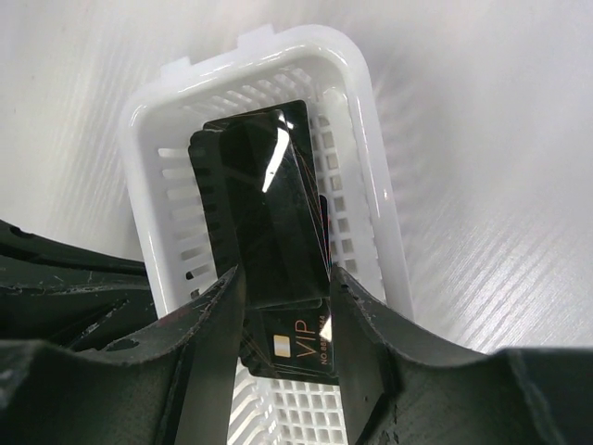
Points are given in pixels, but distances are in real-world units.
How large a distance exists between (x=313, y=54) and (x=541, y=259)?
0.376 feet

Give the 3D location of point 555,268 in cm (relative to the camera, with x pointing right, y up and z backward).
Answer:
(9.9, -1.6, -13.8)

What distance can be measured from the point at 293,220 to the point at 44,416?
0.13 m

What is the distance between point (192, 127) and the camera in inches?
6.52

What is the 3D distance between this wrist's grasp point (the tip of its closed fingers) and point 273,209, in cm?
3.0

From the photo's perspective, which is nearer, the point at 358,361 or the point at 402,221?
the point at 358,361

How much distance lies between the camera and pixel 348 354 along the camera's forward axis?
9.8 centimetres

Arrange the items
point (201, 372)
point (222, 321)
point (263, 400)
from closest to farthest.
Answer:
point (201, 372) < point (222, 321) < point (263, 400)

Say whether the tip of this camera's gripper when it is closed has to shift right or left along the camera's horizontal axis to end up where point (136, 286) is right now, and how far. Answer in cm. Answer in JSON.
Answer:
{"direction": "left", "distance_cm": 6.9}

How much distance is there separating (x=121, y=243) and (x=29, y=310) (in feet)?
0.25

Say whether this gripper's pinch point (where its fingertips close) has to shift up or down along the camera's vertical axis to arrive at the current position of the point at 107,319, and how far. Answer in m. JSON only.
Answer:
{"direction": "down", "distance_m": 0.022}

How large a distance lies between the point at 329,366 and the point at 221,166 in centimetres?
10.4

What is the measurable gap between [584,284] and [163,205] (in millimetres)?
171

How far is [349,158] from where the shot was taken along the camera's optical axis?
15.7 centimetres

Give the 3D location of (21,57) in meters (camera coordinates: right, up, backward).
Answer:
(-0.161, 0.098, -0.211)

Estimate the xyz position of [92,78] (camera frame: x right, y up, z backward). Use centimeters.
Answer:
(-11.1, 8.0, -19.6)

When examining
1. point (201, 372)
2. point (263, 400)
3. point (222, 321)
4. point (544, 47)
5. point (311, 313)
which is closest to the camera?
point (201, 372)

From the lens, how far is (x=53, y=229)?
0.23 meters

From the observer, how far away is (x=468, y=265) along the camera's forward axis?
0.486 ft

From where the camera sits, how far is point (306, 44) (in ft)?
0.39

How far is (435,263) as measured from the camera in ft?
0.50

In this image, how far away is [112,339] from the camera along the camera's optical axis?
167mm

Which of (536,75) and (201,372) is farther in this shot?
(536,75)

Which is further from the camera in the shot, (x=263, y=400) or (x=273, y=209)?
(x=263, y=400)

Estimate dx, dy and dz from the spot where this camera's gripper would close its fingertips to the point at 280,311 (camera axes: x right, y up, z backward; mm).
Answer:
(-4, -20, -22)

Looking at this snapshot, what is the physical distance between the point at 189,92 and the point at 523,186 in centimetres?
13.3

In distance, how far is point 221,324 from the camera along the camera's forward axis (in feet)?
0.32
